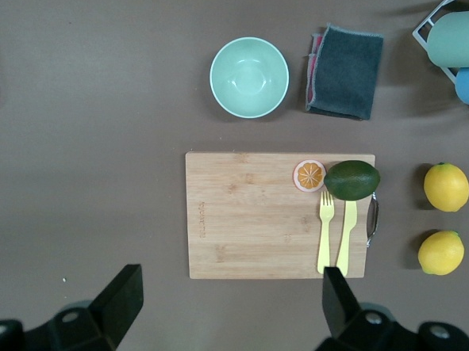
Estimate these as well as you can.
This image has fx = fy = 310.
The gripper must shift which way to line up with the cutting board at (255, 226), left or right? Right
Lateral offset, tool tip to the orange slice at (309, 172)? Right 10.8 centimetres
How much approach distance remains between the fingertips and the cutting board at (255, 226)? 38.3 centimetres
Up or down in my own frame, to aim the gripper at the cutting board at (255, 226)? Down
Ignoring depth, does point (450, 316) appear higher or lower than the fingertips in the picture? Lower
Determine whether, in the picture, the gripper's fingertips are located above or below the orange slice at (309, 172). Below
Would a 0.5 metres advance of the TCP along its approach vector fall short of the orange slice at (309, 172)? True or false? False
